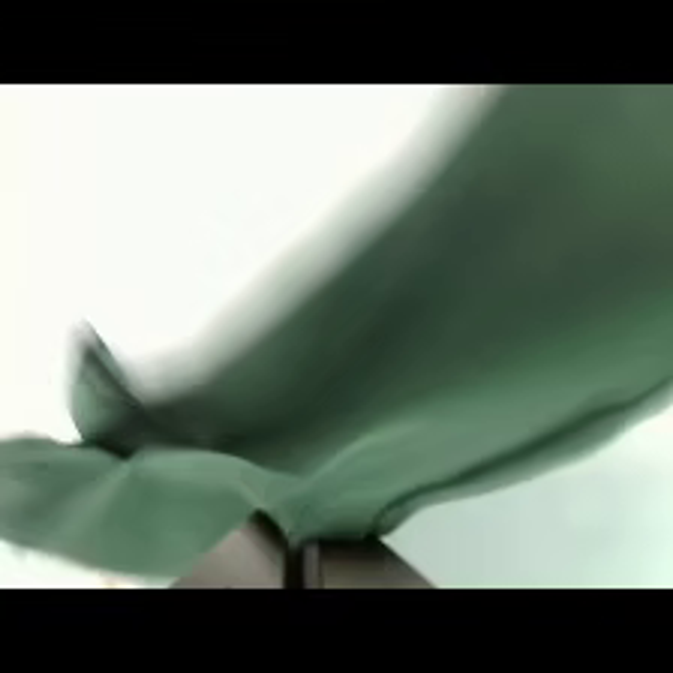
In the depth comparison of the surface at [419, 563] and the surface at [653, 533], the closer one is the surface at [653, 533].
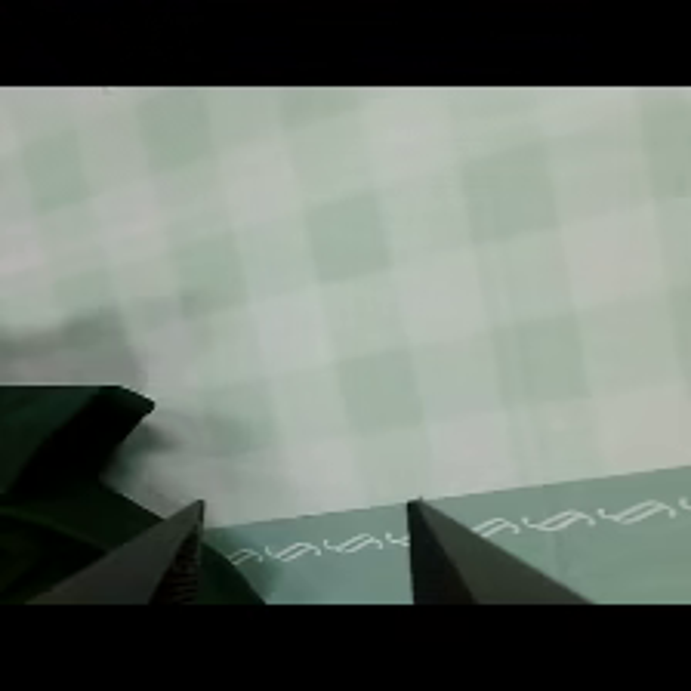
In the depth comparison of the surface at [464, 553] and the surface at [513, 149], the closer one is the surface at [464, 553].
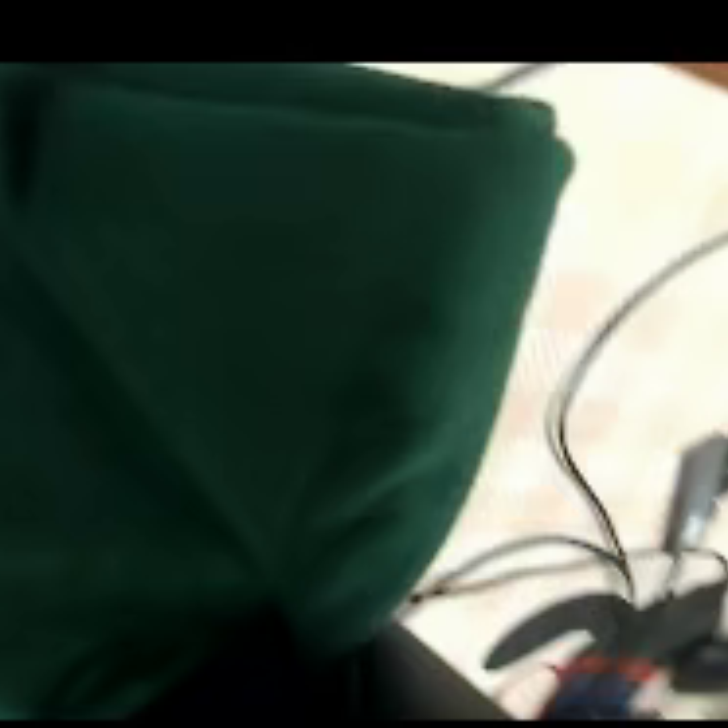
In the depth comparison of the surface at [553, 526] and the surface at [651, 589], the closer one is the surface at [553, 526].
